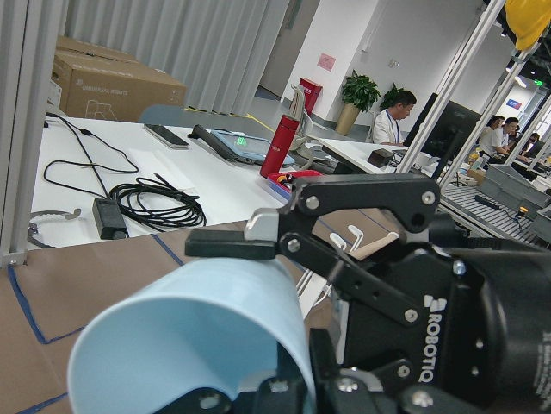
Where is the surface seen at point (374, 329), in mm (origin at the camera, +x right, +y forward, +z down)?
(42, 172, 52)

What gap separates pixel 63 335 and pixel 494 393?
468mm

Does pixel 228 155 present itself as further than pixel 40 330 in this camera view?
Yes

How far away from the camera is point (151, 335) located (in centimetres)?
16.6

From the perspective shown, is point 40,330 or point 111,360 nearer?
point 111,360

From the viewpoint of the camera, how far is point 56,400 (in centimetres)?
40.4

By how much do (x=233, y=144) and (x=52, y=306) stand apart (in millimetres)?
1040

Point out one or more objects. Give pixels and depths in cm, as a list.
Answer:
- cup (198,328): 18.1 cm

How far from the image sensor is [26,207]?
1.619ft

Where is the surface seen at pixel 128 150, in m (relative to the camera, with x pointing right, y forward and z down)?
(-0.432, 1.160, -0.169)

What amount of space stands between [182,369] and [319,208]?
9.3 cm

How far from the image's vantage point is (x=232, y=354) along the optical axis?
0.187 metres

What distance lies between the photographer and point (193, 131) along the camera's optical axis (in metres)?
1.460

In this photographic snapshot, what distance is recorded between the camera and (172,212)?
0.933 meters

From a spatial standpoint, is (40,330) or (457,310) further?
(40,330)

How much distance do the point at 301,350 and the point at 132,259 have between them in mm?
569

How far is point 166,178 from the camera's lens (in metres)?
1.092

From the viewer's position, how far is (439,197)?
0.549 feet
